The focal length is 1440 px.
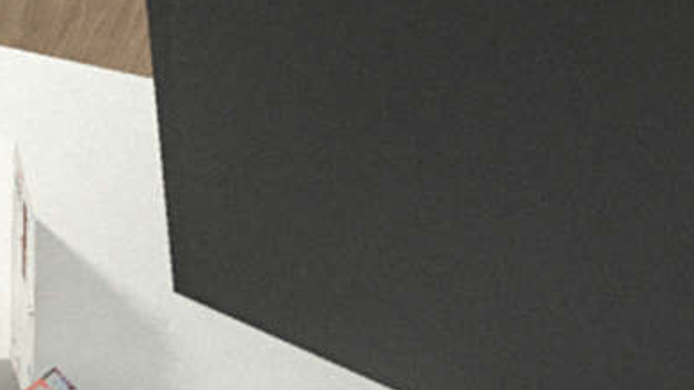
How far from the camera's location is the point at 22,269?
2.304 feet

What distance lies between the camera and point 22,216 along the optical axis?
2.343 ft

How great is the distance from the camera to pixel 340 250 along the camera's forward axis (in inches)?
20.84

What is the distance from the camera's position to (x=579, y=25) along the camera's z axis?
1.244 ft

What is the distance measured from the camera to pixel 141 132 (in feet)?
2.635
